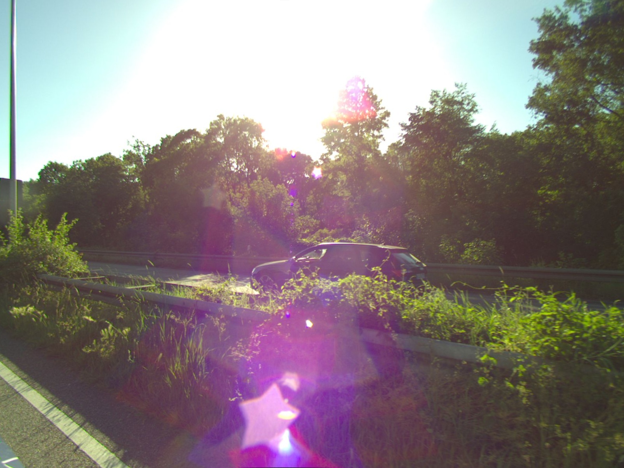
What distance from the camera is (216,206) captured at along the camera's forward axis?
25.6 m

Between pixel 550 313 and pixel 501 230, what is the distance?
61.0ft

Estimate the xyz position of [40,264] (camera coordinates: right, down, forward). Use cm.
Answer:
(-601, 66, 822)

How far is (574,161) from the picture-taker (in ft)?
72.9

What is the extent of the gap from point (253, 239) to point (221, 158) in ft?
102

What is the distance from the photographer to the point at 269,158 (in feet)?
246

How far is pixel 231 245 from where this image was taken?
24.7 metres

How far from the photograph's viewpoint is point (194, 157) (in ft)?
168

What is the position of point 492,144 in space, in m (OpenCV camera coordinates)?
(11.63, -5.63, 26.05)

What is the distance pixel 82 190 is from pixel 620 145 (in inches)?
1783

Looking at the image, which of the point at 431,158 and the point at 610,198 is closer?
the point at 610,198

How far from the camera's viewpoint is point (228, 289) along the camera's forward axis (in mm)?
12398

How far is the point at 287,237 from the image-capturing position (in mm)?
25212

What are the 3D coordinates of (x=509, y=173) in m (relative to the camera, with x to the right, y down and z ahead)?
(12.73, -3.81, 26.14)

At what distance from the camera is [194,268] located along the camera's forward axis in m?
20.3

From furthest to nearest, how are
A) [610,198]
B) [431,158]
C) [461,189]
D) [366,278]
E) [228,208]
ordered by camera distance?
1. [461,189]
2. [431,158]
3. [228,208]
4. [610,198]
5. [366,278]

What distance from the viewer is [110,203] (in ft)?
156

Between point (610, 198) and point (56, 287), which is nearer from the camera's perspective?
point (56, 287)

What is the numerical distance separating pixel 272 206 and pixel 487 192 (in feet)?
47.7

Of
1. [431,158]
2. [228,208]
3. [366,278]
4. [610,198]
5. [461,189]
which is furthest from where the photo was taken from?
[461,189]

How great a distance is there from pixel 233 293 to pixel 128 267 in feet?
55.0

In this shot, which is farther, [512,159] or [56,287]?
[512,159]

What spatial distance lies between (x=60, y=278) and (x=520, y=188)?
28.0 meters
